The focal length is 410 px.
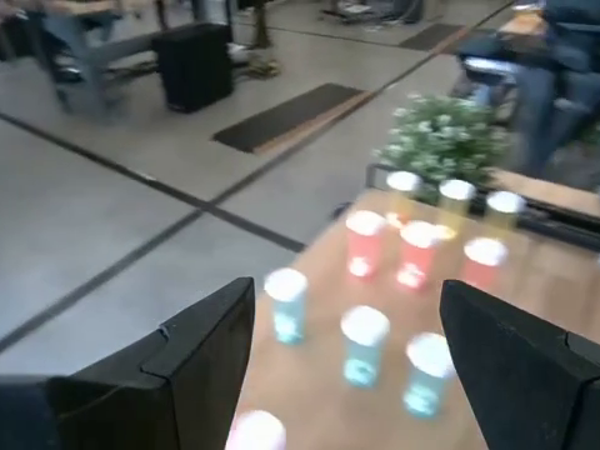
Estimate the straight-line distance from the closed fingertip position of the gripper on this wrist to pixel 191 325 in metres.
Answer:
0.048

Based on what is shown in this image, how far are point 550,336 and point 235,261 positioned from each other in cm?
183.8

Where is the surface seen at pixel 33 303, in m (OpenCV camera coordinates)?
(-1.102, 0.324, 1.711)

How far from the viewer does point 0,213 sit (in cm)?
224.2

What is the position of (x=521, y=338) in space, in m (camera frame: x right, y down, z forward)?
(0.040, 0.020, 0.071)

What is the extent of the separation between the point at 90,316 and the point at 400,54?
405.4 cm

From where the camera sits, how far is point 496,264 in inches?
12.39

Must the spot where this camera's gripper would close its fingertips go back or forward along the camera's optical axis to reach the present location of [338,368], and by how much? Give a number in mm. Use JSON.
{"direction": "forward", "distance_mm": 196}

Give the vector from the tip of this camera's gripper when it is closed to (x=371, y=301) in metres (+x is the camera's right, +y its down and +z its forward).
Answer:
(0.049, 0.048, 0.246)

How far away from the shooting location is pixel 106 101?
344.9cm

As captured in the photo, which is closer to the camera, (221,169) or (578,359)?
(578,359)

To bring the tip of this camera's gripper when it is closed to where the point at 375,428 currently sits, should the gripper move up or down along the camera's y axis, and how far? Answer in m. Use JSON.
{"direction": "down", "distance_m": 0.116}

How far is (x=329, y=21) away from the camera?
552.2 centimetres

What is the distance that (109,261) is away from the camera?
189.7 centimetres

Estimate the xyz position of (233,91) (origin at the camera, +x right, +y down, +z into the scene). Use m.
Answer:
(-0.584, -1.173, 3.606)

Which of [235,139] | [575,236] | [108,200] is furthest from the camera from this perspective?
[235,139]

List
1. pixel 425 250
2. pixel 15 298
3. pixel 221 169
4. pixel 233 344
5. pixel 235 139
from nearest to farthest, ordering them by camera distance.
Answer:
pixel 233 344 → pixel 425 250 → pixel 15 298 → pixel 221 169 → pixel 235 139

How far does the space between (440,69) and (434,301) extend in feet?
13.616

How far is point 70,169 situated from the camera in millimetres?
2606

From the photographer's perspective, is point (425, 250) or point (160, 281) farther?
point (160, 281)

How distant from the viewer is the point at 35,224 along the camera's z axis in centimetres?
215.1

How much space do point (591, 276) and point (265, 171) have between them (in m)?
2.080

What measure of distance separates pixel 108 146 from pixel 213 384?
3118mm

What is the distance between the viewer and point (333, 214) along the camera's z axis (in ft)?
6.973

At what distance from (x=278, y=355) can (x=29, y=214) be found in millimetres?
2390

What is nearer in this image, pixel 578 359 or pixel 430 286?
pixel 578 359

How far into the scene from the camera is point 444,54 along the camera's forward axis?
4391 millimetres
